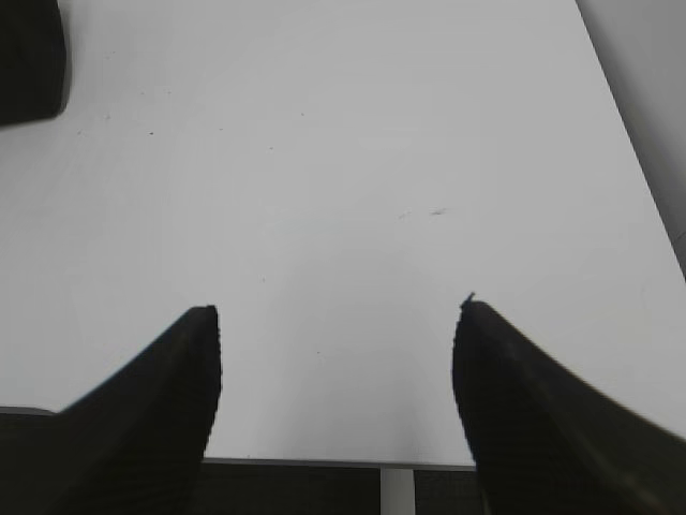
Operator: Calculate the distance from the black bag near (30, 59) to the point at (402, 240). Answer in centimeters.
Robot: They're about 29.6 cm apart.
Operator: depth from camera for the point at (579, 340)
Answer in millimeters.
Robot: Its depth is about 328 mm.
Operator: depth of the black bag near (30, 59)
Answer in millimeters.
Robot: Looks like 380 mm.
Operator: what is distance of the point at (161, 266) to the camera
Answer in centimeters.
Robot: That's 34.9 cm.
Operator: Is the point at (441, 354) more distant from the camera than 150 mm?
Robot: Yes
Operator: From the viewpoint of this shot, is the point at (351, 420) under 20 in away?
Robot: Yes
